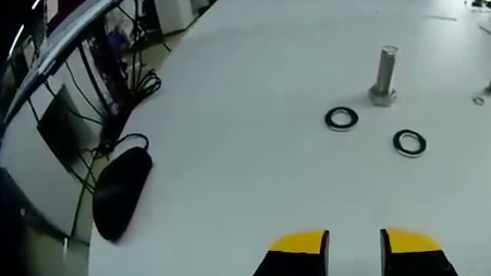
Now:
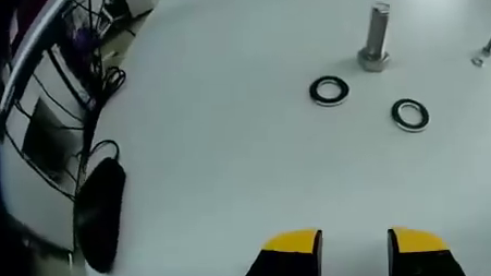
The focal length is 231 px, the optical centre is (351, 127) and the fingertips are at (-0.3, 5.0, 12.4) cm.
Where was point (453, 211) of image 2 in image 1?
[445, 226]
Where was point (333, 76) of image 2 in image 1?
[346, 107]
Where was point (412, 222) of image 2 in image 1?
[406, 226]
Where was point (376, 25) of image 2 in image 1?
[384, 65]
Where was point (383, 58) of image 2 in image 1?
[391, 94]
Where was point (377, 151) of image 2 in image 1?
[378, 171]
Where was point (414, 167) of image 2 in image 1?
[410, 187]
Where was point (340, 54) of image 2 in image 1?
[353, 89]
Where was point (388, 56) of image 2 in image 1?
[394, 92]
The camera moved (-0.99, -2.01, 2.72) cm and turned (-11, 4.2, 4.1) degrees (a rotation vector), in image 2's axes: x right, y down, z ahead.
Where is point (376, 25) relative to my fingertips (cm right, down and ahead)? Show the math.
In image 1: (384, 65)
Lens distortion: small
Without the rotation = (384, 65) rotated by (11, -4.2, -4.1) degrees = (362, 13)
Shift in x = 362 - 376 = -14 px
Pixels from centre = 362 - 351 = 11 px
Depth = (focal length · move right - pixels from centre · move ahead) / shift = (231 · (-0.99) - 11 · 2.72) / (-14) = (-228.69 - 29.92) / (-14) = -258.61 / (-14) = 18.5 cm
Right of the camera ≈ 2.2 cm
Down from the camera ≈ -8.8 cm
From the fingertips = (right, down, depth) - fingertips = (2.2, -8.8, 18.5) - (-0.3, 5.0, 12.4) = (2.5, -13.8, 6.1) cm
Between the fingers? no
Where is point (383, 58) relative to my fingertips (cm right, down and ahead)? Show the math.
In image 1: (391, 94)
Lens distortion: too large to triangulate
Depth by eye ≈ 22.5 cm
Right of the camera ≈ 3.3 cm
Down from the camera ≈ -7.0 cm
From the fingertips = (right, down, depth) - fingertips = (3.3, -7.0, 22.5) - (-0.3, 5.0, 12.4) = (3.6, -12.0, 10.1) cm
Between the fingers? no
